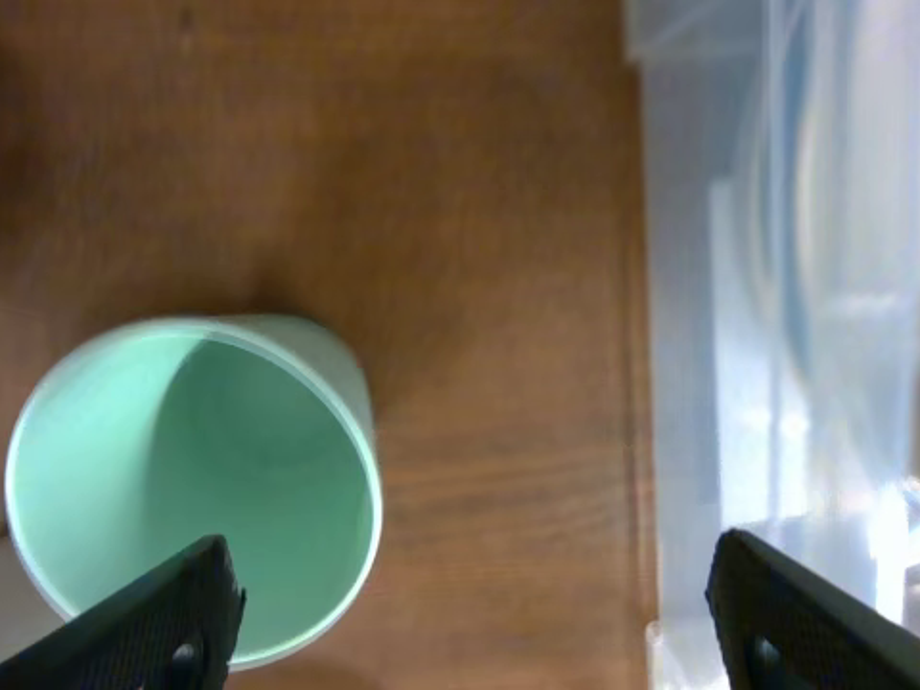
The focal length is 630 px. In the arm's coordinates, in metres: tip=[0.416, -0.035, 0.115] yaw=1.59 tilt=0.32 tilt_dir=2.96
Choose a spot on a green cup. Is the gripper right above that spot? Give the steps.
Green cup: at (192, 437)
Spot straight below the gripper: (453, 392)
Offset right in the picture ≈ -0.084 m
Offset up in the picture ≈ -0.011 m
Picture right, in the arm's axes = (cos(yaw), sin(yaw)) = (cos(1.59), sin(1.59)) = (-0.019, 1.000)
Picture up, in the arm's axes = (-sin(yaw), cos(yaw)) = (-1.000, -0.019)
Move = offset right · picture right + offset up · picture up = -0.084 · (-0.019, 1.000) + (-0.011) · (-1.000, -0.019) = (0.013, -0.084) m
New position = tip + move = (0.416, -0.035) + (0.013, -0.084) = (0.429, -0.119) m
Distance to move = √(0.013² + (-0.084)²) = 0.085 m
Lined up (within 0.02 m)? 0.085 ≥ 0.02, so no
